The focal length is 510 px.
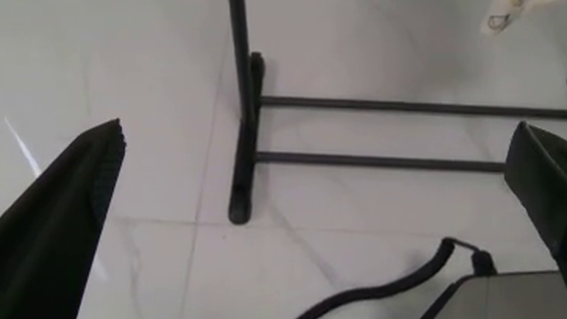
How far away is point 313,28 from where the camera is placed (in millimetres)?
1192

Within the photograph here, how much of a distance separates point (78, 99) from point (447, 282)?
0.798 meters

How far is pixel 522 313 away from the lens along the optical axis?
56.3cm

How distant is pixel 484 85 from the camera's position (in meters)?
1.102

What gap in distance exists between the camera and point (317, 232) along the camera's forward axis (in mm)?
888

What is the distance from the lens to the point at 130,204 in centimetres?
90.8

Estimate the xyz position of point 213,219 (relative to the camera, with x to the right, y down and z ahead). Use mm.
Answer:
(-123, 107, 896)

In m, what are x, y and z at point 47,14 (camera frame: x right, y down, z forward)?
(-0.567, -0.347, 1.201)

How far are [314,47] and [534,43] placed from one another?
52.0 centimetres

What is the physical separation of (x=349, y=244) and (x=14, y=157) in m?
0.652

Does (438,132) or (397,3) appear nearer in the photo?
(438,132)

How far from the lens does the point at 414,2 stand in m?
1.259

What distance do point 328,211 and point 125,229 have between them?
357mm

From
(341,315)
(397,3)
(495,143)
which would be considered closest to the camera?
(341,315)

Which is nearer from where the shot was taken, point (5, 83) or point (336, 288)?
point (336, 288)

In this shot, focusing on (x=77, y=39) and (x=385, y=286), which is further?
(x=77, y=39)

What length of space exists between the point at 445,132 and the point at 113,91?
0.692 m

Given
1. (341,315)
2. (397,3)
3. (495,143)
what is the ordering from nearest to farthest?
(341,315)
(495,143)
(397,3)

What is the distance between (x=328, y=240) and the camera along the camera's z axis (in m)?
0.881

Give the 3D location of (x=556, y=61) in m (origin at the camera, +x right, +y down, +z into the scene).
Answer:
(0.623, -0.222, 1.153)

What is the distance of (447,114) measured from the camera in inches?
41.13

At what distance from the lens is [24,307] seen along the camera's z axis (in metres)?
0.128

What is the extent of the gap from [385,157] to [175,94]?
45.0 cm
